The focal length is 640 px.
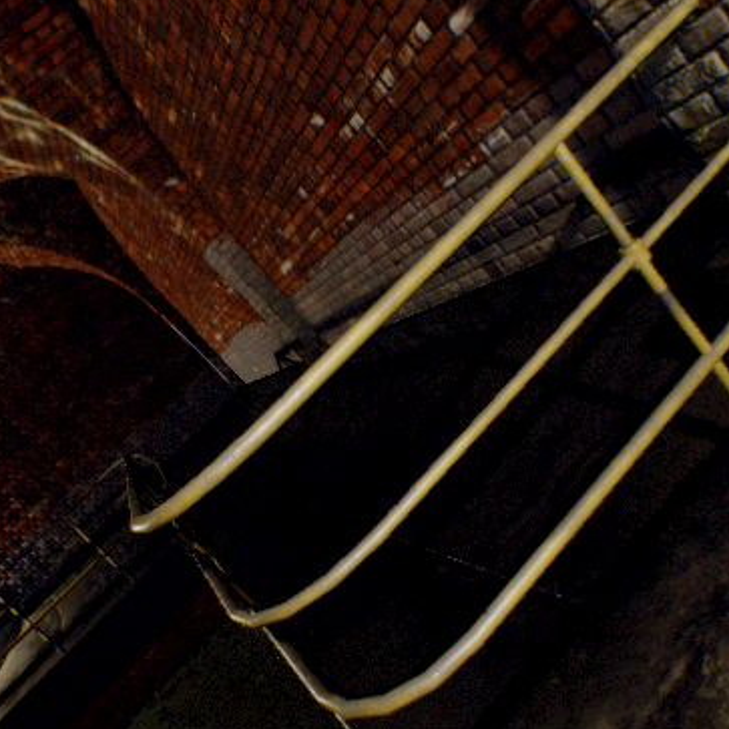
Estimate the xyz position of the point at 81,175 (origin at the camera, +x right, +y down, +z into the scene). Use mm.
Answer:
(-2884, -1854, 6574)

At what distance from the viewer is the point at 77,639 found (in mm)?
7753

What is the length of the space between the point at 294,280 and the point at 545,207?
10.5ft

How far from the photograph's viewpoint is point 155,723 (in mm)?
7884

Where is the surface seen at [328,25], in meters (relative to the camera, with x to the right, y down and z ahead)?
(-0.20, -1.61, 3.37)

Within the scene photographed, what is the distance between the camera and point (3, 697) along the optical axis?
312 inches

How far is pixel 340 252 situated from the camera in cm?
497

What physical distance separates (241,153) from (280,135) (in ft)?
2.22

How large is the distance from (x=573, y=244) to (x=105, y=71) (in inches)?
176

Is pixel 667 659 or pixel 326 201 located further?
pixel 326 201

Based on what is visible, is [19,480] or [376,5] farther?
[19,480]

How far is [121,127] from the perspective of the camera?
590cm

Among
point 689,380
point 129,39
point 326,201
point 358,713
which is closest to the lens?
point 358,713

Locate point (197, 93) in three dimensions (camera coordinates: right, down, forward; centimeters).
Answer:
(-122, -189, 480)

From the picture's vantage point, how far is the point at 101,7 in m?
4.91

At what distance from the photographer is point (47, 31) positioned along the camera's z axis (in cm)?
529

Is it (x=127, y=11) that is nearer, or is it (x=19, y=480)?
(x=127, y=11)

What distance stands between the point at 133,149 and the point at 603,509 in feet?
17.3

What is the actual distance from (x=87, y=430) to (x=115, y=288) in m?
2.39

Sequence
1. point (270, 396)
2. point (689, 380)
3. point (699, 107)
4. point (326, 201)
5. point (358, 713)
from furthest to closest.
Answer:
point (270, 396)
point (326, 201)
point (699, 107)
point (689, 380)
point (358, 713)

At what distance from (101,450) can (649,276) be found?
9.86 metres

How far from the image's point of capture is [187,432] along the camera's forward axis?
1067 cm

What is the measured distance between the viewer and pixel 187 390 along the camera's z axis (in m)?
10.8
